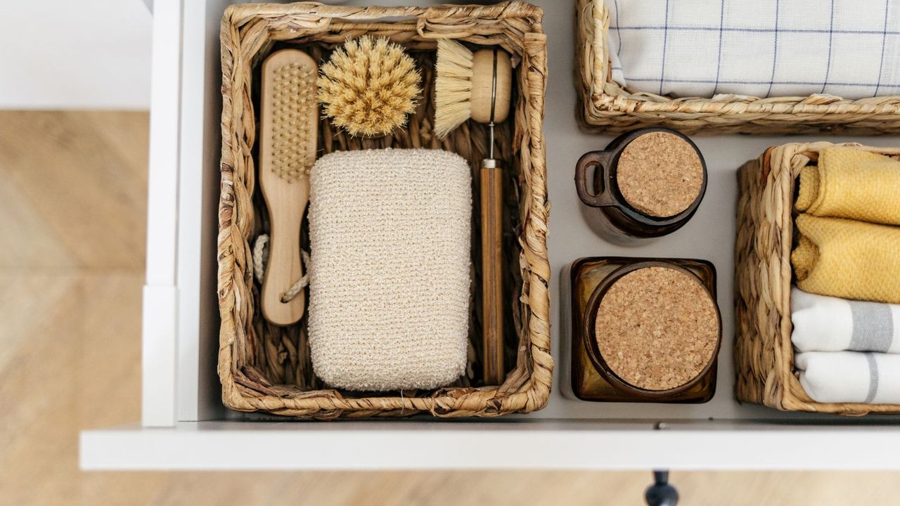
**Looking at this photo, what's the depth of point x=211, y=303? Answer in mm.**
563 mm

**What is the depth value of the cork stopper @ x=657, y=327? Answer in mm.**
525 mm

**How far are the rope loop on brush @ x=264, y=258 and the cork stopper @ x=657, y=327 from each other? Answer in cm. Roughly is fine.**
26 cm

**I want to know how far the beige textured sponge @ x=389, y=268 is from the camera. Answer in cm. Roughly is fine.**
56 cm

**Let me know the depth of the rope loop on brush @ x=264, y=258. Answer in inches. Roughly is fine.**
24 in

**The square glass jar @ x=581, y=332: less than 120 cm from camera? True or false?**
true

